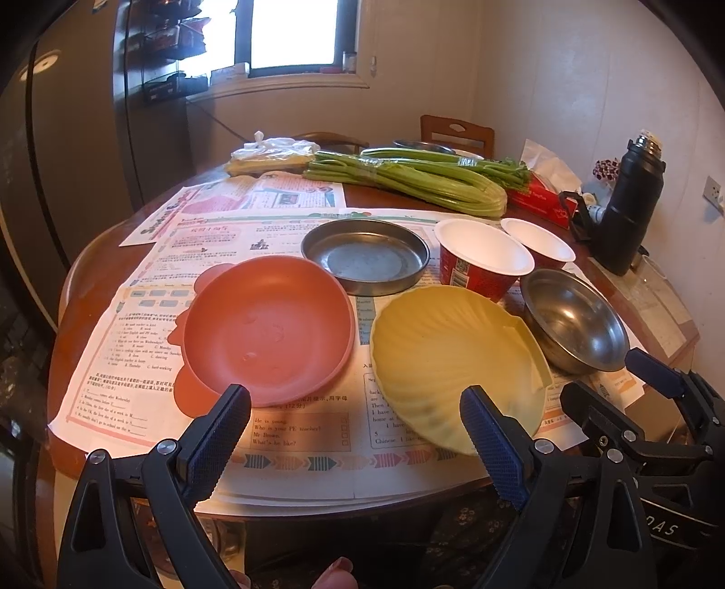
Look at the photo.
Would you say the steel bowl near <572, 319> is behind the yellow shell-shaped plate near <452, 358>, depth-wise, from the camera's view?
yes
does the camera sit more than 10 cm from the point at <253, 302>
yes
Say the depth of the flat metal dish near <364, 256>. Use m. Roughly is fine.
around 0.31 m
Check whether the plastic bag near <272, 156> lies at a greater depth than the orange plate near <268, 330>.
yes
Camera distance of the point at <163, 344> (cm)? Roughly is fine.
around 20 cm
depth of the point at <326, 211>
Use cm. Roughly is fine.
around 40 cm
